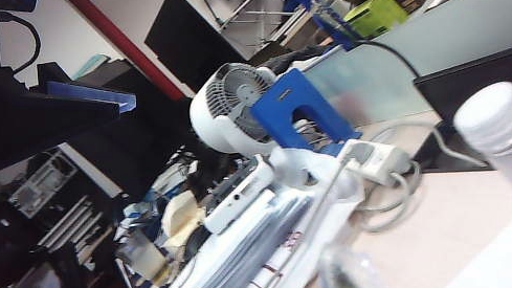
**Question:** What is the separation between the fingertips and the bottle at (x=499, y=120) in inches?
**Answer:** 9.0 inches

